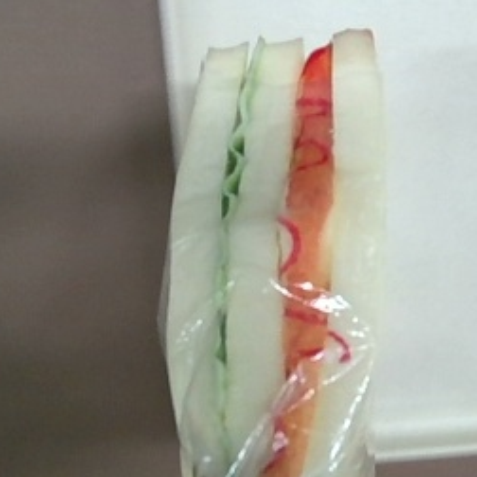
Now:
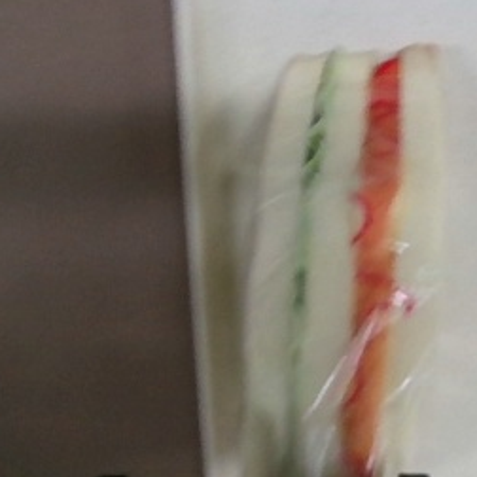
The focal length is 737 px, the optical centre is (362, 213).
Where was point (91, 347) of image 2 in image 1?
[93, 251]
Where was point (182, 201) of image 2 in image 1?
[167, 118]
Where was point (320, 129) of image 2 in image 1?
moved
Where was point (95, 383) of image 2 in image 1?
[97, 283]
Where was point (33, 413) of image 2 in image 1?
[43, 313]
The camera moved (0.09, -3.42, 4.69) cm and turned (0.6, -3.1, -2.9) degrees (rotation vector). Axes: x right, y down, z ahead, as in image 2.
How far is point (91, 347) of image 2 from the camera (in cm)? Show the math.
Same point in image 1: (93, 251)
Lens distortion: small
Without the rotation = (93, 251) rotated by (-0.6, 3.1, 2.9) degrees = (135, 246)
Disparity in y = 246 - 347 = -101 px
Pixels from centre = 246 - 213 = 33 px
Depth = (focal length × move down - pixels from centre × move ahead) / disparity = (737 × (-3.42) - 33 × 4.69) / (-101) = (-2520.54 - 154.77) / (-101) = -2675.31 / (-101) = 26.5 cm
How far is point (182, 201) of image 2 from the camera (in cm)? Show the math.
Same point in image 1: (167, 118)
Lens distortion: small
Without the rotation = (167, 118) rotated by (-0.6, 3.1, 2.9) degrees = (214, 118)
Disparity in y = 118 - 201 = -83 px
Pixels from centre = 118 - 213 = -95 px
Depth = (focal length × move down - pixels from centre × move ahead) / disparity = (737 × (-3.42) - (-95) × 4.69) / (-83) = (-2520.54 - (-445.55)) / (-83) = -2074.99 / (-83) = 25.0 cm
